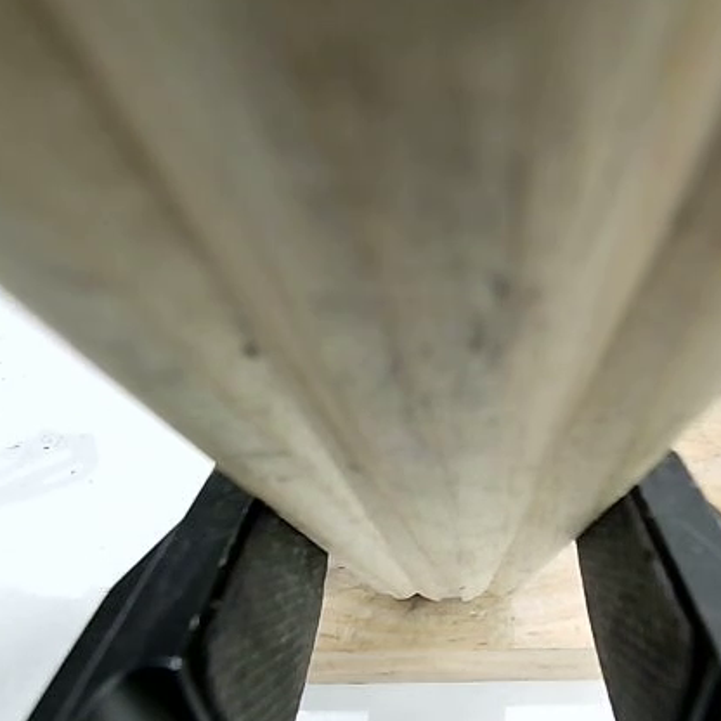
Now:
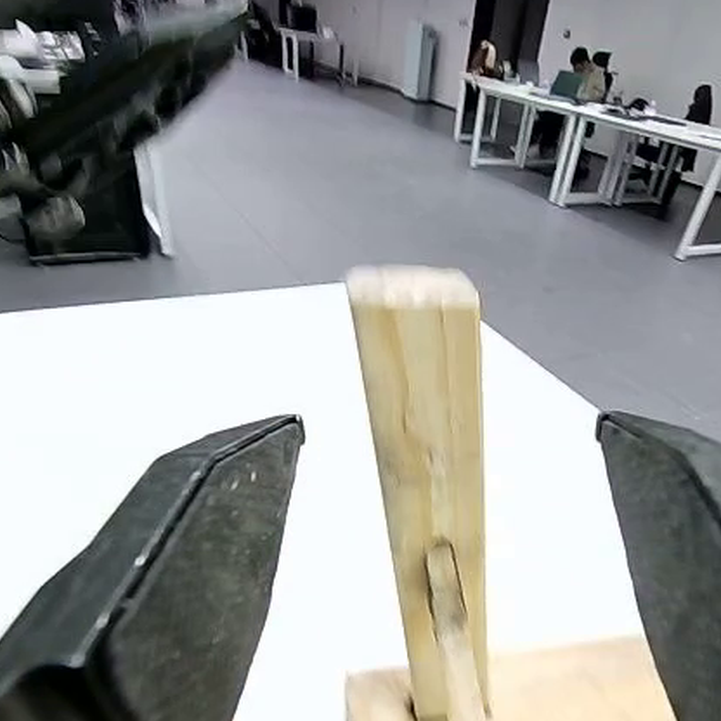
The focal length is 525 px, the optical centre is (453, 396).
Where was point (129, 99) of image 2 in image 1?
moved
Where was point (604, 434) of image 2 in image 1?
on the gripper
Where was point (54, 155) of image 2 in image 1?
moved
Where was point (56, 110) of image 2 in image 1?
moved
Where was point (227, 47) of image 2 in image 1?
moved
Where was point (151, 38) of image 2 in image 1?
moved
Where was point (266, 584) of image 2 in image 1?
on the gripper
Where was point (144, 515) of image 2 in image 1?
on the gripper
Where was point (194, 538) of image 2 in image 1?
on the gripper
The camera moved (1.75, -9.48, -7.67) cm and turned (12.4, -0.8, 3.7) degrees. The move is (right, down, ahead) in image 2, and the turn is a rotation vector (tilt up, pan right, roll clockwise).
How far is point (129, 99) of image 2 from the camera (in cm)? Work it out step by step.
Match in image 1: it moved, so can't triangulate
Depth by eye ≈ 14.7 cm
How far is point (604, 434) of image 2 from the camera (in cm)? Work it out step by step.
Match in image 1: it moves with the camera, so can't triangulate
Depth by eye ≈ 9.9 cm
